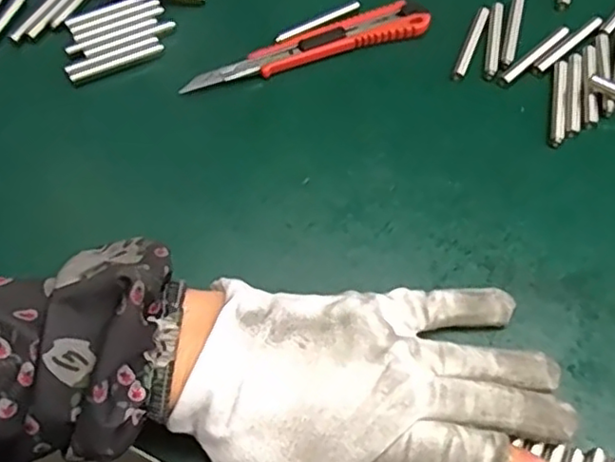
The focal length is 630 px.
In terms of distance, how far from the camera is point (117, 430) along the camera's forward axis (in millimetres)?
231

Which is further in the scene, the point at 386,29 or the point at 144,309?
the point at 386,29

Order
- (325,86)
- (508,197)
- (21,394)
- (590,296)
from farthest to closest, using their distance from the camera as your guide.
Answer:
(325,86), (508,197), (590,296), (21,394)

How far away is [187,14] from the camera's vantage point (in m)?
0.415

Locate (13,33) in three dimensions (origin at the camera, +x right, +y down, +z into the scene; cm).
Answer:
(-18.8, -12.6, 41.2)

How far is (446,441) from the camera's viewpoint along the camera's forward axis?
0.801 feet

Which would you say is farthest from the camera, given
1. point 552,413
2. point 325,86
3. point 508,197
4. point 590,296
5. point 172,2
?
point 172,2

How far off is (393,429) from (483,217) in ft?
0.430

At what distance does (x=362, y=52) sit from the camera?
388 millimetres

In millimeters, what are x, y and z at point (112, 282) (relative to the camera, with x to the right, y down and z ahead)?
(-69, 19, 226)

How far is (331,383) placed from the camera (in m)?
0.247

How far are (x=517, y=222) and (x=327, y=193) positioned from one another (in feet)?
0.329

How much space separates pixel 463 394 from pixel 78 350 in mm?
150

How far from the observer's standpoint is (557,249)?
1.026 feet

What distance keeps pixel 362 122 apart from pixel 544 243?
123mm

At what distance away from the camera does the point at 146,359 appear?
0.235m

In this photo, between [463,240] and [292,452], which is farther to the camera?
[463,240]

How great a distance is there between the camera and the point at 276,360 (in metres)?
0.248

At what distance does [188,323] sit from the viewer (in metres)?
0.246

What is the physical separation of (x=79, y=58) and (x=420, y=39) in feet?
0.696

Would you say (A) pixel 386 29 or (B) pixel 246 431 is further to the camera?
(A) pixel 386 29

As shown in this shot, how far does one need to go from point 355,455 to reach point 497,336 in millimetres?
95

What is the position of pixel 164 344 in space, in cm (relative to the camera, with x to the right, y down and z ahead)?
(-5.3, 4.3, 23.7)
